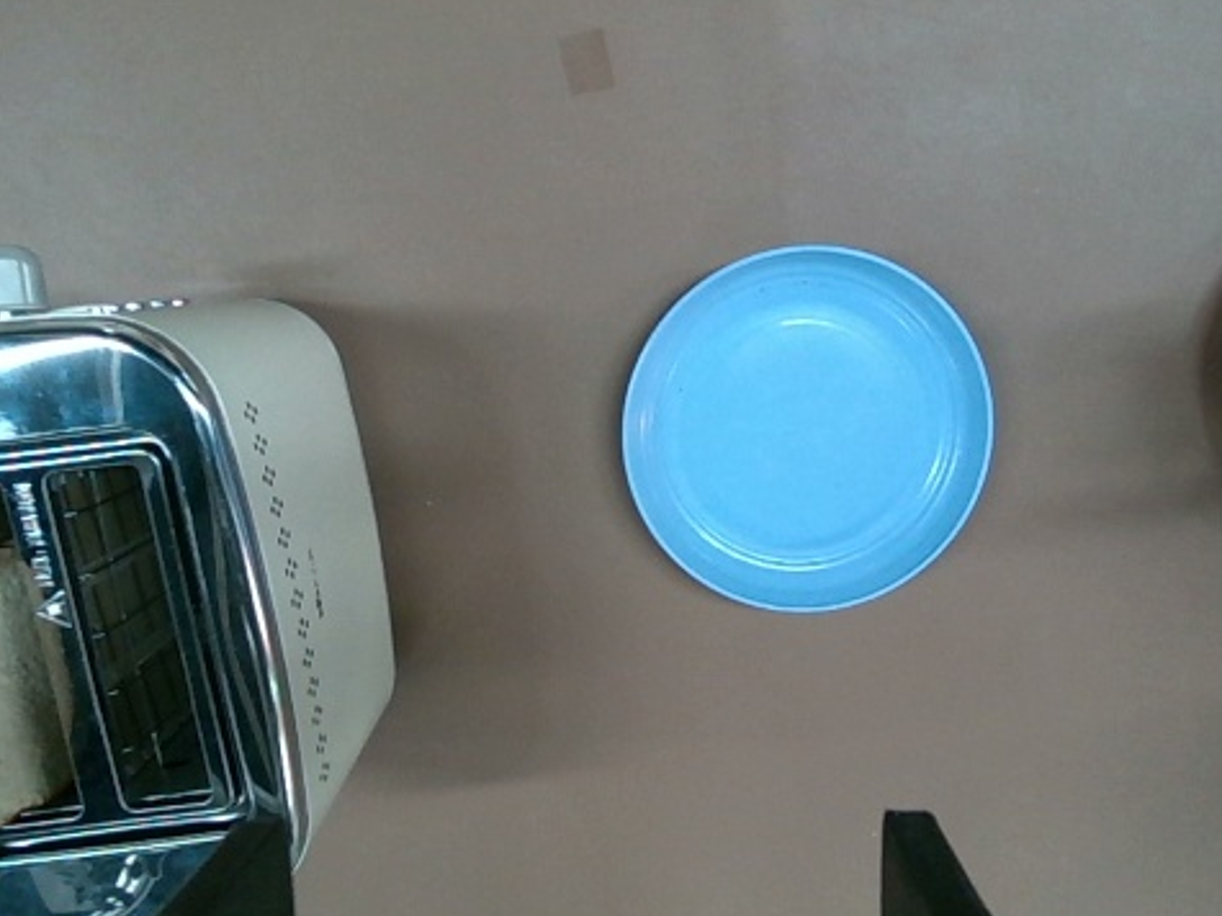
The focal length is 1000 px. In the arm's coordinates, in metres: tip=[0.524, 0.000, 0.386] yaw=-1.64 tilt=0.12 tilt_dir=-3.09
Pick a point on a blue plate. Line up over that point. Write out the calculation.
Blue plate: at (811, 392)
Spot straight below the gripper: (626, 425)
Offset right in the picture ≈ 0.101 m
Offset up in the picture ≈ 0.013 m
Picture right, in the arm's axes = (cos(yaw), sin(yaw)) = (cos(-1.64), sin(-1.64)) = (-0.069, -0.998)
Picture up, in the arm's axes = (-sin(yaw), cos(yaw)) = (0.998, -0.069)
Move = offset right * picture right + offset up * picture up = 0.101 * (-0.069, -0.998) + 0.013 * (0.998, -0.069) = (0.006, -0.102) m
Target = tip + move = (0.524, 0.000) + (0.006, -0.102) = (0.530, -0.102) m
Length of the move = sqrt(0.006^2 + (-0.102)^2) = 0.102 m
Lined up already (within 0.02 m)? 0.102 >= 0.02, so no
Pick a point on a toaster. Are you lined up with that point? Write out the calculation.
Toaster: at (160, 451)
Spot straight below the gripper: (626, 425)
Offset right in the picture ≈ -0.168 m
Offset up in the picture ≈ 0.023 m, ignoring height (the point only appears below the landing spot because of the viewpoint)
Picture right, in the arm's axes = (cos(yaw), sin(yaw)) = (cos(-1.64), sin(-1.64)) = (-0.069, -0.998)
Picture up, in the arm's axes = (-sin(yaw), cos(yaw)) = (0.998, -0.069)
Move = offset right * picture right + offset up * picture up = -0.168 * (-0.069, -0.998) + 0.023 * (0.998, -0.069) = (0.035, 0.166) m
Target = tip + move = (0.524, 0.000) + (0.035, 0.166) = (0.559, 0.166) m
Length of the move = sqrt(0.035^2 + 0.166^2) = 0.170 m
Lined up (within 0.02 m)? 0.170 >= 0.02, so no
